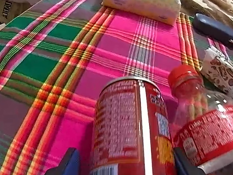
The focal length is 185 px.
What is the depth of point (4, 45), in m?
0.178
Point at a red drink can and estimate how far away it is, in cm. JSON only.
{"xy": [133, 147], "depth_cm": 8.9}
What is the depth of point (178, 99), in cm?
15.3
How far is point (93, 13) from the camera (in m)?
0.270
